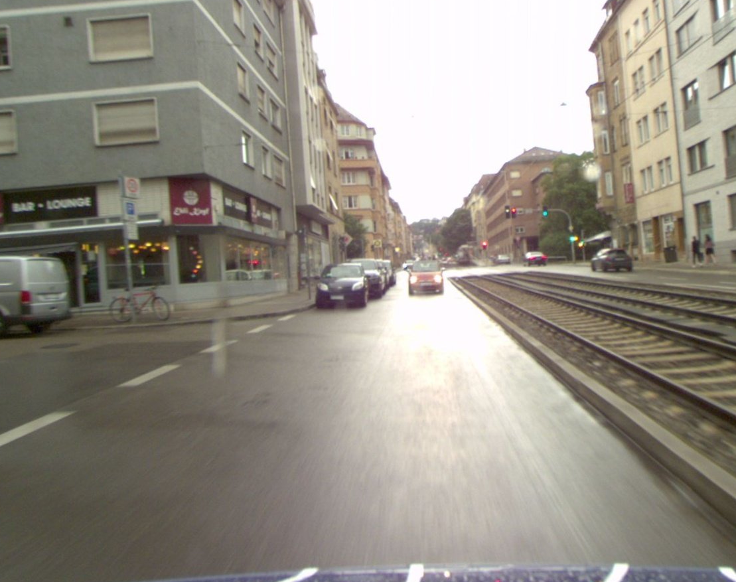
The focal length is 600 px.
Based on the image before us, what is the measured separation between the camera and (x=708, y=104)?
31034 millimetres

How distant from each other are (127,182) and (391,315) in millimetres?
8299

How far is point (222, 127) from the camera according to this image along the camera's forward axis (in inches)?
845

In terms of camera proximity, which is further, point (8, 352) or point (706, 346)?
point (8, 352)

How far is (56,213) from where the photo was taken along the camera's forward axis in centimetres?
2027

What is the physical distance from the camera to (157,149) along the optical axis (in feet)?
64.4

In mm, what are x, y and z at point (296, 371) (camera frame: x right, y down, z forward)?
(-1036, 1228, 9483)

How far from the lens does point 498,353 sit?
405 inches

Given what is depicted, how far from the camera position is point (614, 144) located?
47.6 metres

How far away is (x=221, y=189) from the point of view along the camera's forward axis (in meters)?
21.7

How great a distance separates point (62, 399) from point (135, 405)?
1356 millimetres

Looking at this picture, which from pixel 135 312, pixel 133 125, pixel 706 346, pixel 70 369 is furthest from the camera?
pixel 133 125

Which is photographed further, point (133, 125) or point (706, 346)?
point (133, 125)

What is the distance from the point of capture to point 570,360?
907 centimetres

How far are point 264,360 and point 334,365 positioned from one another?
1477mm

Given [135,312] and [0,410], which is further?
[135,312]

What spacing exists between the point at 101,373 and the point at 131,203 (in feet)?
36.5

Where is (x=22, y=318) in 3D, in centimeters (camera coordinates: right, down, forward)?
(-789, 61, 1478)

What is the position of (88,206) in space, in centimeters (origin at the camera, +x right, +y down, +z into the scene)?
(-882, -275, 2015)

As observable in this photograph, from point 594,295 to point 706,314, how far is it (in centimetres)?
576

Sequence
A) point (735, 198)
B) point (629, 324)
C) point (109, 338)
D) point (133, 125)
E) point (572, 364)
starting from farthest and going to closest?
point (735, 198)
point (133, 125)
point (109, 338)
point (629, 324)
point (572, 364)

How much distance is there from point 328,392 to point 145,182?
47.4 ft

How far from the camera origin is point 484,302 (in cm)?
2064
